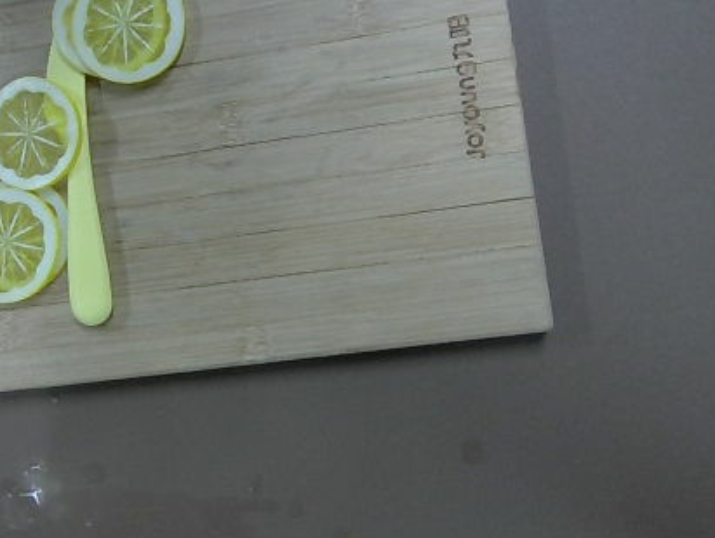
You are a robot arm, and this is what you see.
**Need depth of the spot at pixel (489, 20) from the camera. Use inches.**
About 15.1 inches from the camera.

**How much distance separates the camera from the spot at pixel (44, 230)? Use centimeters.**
Somewhere near 40.3 centimeters.

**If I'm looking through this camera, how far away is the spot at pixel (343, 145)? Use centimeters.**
About 39.3 centimeters.

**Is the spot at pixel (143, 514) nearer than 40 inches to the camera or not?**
yes

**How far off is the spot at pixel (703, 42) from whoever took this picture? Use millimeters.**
Estimated at 387 millimeters.

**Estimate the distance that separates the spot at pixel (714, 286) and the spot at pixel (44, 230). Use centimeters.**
It comes to 32.9 centimeters.

